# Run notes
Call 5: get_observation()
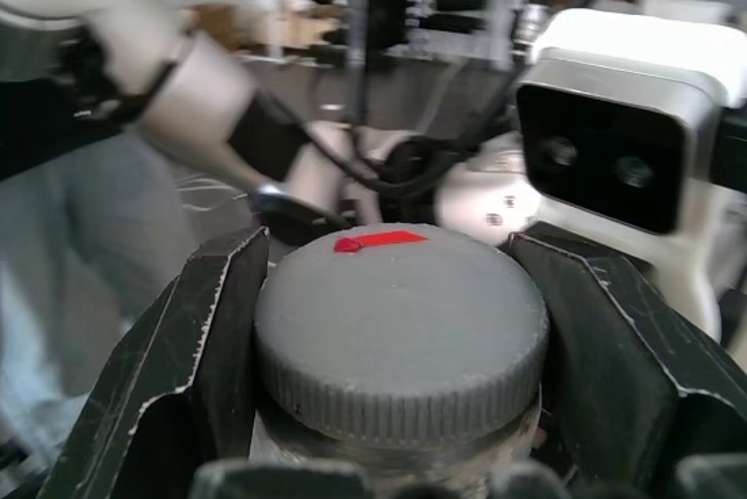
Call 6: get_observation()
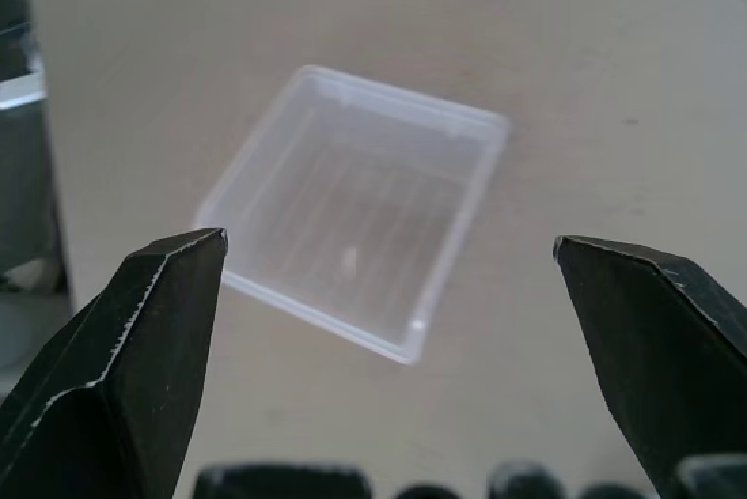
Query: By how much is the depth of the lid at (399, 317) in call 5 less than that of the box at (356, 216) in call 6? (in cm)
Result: 18.4 cm
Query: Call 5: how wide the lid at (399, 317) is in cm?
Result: 4.1 cm
